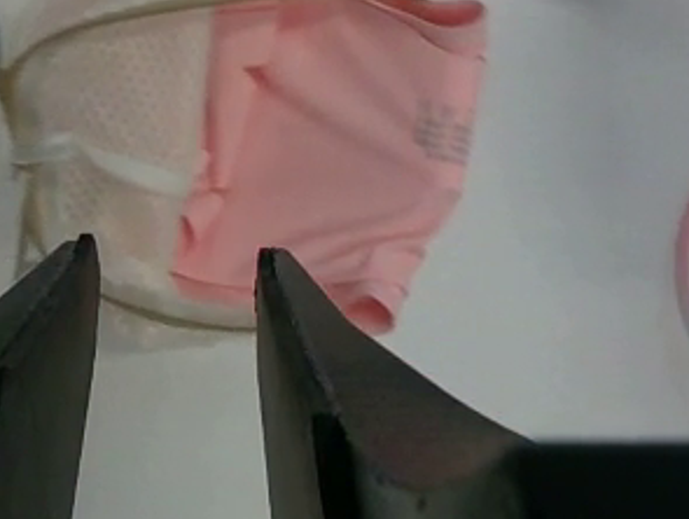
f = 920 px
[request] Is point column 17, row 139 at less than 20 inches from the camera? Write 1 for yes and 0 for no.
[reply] 1
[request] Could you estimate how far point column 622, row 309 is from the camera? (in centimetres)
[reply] Roughly 61.7 centimetres.
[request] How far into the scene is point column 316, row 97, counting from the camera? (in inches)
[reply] About 13.6 inches from the camera.
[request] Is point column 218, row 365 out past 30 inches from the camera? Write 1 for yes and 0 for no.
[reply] 0
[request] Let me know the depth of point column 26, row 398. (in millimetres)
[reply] The depth is 95 millimetres.
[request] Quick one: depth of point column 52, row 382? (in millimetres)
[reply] It's 110 millimetres away.
